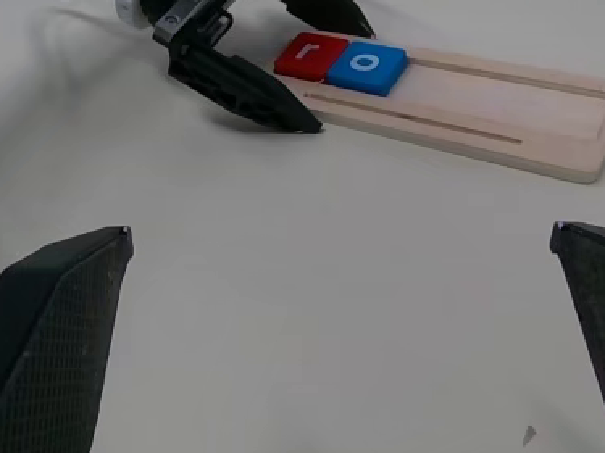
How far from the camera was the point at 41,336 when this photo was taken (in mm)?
66

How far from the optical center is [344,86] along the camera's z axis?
320 millimetres

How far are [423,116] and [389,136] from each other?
0.02 meters

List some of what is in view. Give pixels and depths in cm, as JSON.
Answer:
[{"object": "wooden tray", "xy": [529, 121], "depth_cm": 29.0}]

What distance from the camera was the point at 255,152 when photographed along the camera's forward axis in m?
0.31

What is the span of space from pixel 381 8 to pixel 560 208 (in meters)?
0.18

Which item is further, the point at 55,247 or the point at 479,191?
the point at 479,191

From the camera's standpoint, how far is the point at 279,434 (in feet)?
0.70

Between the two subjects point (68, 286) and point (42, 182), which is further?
point (42, 182)

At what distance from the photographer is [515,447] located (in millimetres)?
194

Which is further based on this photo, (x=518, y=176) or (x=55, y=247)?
(x=518, y=176)

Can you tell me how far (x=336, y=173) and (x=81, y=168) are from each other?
0.14 m

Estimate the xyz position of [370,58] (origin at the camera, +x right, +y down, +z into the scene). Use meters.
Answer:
(0.034, -0.086, 0.323)

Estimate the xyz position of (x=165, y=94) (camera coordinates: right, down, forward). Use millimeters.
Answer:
(-78, -75, 357)

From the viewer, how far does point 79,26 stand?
42.1 cm

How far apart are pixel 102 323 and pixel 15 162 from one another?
28.5 centimetres

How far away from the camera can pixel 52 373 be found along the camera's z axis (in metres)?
0.07

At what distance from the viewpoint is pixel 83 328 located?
0.08 metres
